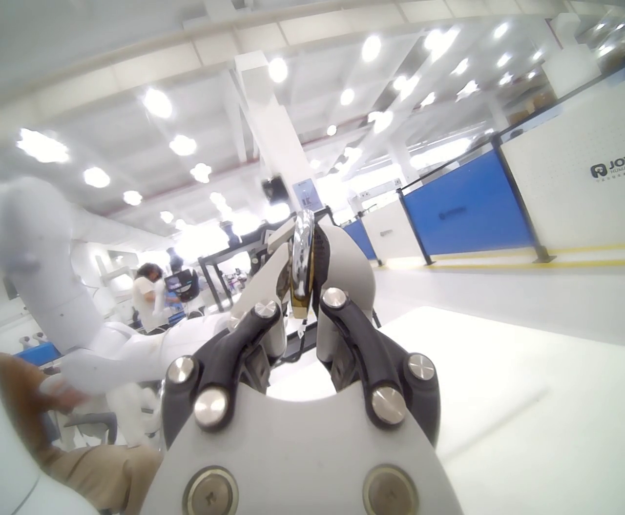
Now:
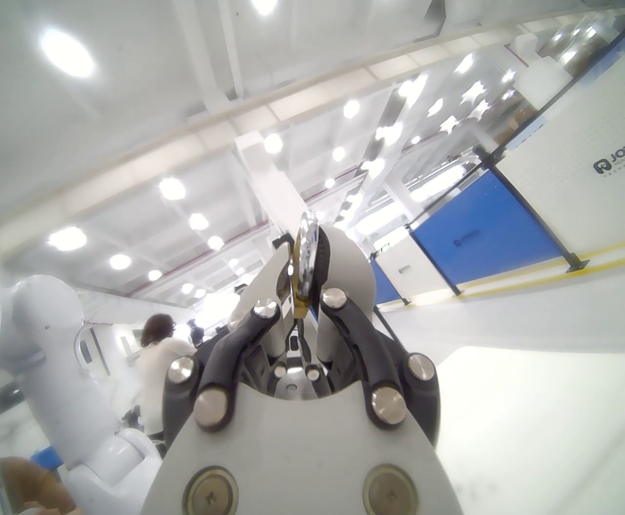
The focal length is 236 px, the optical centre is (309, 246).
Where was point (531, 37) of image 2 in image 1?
[574, 18]
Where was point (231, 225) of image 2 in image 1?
[219, 156]
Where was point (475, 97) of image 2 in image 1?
[501, 68]
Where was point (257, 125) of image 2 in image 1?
[262, 44]
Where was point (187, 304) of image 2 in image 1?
[166, 233]
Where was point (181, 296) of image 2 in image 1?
[160, 224]
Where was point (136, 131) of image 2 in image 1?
[124, 29]
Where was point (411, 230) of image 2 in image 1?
[401, 195]
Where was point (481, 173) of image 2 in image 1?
[484, 152]
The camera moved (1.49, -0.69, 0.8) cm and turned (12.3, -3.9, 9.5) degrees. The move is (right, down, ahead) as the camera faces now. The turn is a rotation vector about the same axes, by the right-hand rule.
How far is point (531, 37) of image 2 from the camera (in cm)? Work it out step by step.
In image 1: (574, 18)
Lens distortion: too large to triangulate
Depth ≈ 364.1 cm
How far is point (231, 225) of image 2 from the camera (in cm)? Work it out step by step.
In image 1: (219, 156)
Lens distortion: small
Corrected for the turn = (219, 156) rotated by (-12.3, 3.9, -9.5) degrees = (232, 225)
Parallax in x = 232 − 231 = 1 px, too small to triangulate
Depth ≈ 497.8 cm
